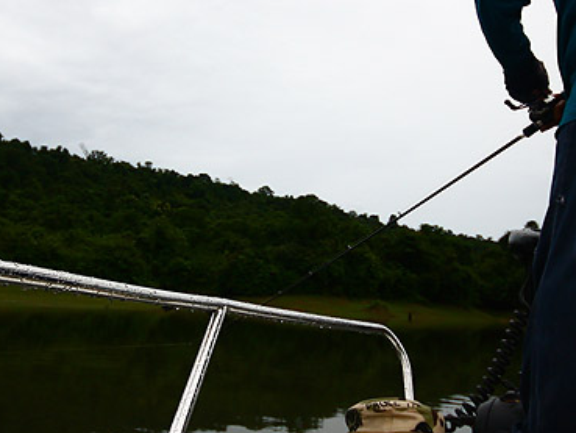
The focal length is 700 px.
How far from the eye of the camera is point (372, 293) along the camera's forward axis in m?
33.0

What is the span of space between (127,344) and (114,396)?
7.15 metres

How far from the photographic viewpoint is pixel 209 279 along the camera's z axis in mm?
26097

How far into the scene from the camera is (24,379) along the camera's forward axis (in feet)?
34.3

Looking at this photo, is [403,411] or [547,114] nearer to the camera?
[403,411]

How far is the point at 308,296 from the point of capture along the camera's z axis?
92.3 feet

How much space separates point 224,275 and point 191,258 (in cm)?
202

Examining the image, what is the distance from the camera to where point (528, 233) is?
2076mm

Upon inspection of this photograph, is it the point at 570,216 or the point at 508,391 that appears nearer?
the point at 570,216

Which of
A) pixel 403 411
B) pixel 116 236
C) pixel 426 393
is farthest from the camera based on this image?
pixel 116 236

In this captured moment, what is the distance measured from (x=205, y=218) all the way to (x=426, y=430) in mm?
30322

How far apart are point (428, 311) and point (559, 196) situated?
1400 inches

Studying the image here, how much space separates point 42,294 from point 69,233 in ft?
89.4

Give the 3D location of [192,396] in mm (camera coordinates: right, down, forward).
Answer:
(-172, 319, 1248)

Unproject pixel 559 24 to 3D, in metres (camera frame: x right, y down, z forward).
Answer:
(0.62, -0.44, 1.63)

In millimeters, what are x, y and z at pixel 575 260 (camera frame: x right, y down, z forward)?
(559, 85, 1408)

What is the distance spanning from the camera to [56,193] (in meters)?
30.9

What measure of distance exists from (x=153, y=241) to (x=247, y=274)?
4240 millimetres

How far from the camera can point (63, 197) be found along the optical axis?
101 feet

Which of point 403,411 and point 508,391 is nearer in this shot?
point 403,411

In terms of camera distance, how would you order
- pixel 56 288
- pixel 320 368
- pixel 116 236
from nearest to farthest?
pixel 56 288 → pixel 320 368 → pixel 116 236

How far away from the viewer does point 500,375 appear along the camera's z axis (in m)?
2.11

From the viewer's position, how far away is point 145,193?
35.3 metres
